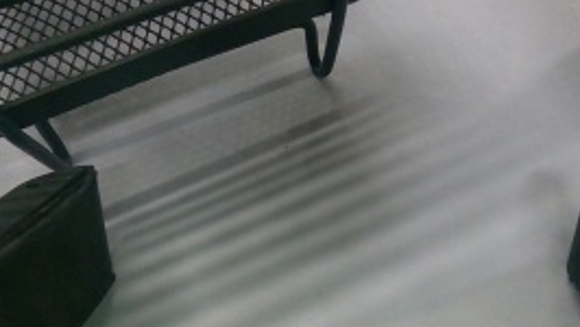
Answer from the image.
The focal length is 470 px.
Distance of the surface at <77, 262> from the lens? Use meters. The surface at <77, 262> is at a depth of 0.077 m.
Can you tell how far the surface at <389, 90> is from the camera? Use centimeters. The distance from the camera to the surface at <389, 90> is 11.9 cm.
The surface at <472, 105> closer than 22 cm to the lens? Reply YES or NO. YES.
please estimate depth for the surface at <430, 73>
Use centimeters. Looking through the camera, the surface at <430, 73> is about 12.2 cm away.
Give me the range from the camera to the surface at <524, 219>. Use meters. From where the picture was taken, the surface at <524, 219> is about 0.102 m away.
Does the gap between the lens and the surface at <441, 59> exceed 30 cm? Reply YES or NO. NO.
